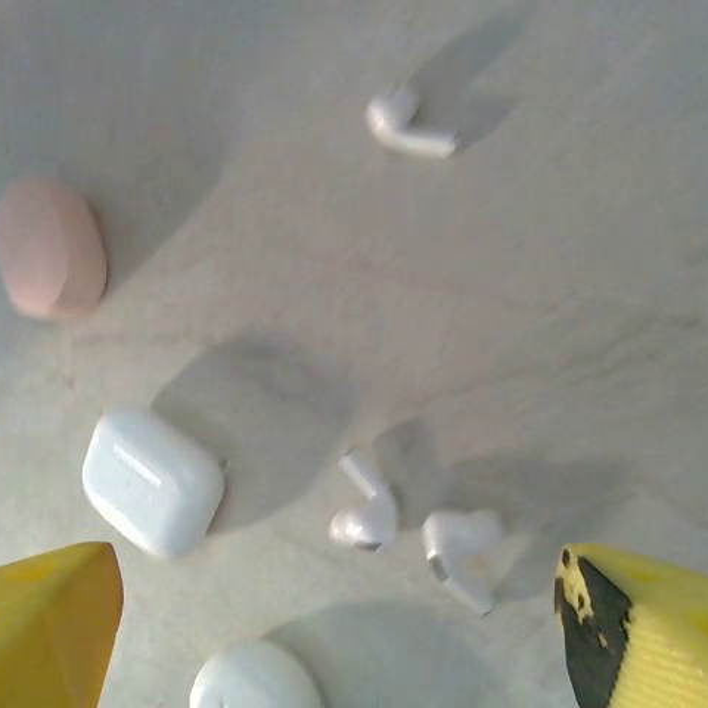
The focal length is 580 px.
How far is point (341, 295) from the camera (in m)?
0.20
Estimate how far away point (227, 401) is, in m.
0.22
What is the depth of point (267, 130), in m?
0.21
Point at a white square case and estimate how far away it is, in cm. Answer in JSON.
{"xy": [152, 481], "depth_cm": 20.7}
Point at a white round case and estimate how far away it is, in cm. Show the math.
Position in the image: (251, 677)
Edge pixels: (198, 674), (309, 674)
Size in the image = 309 - 198 = 111 px
Real size: about 4.0 cm
Distance = focal length * real size / size in the image = 580 * 4.0 / 111 = 20.9 cm
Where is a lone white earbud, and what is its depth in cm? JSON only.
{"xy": [394, 124], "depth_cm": 18.5}
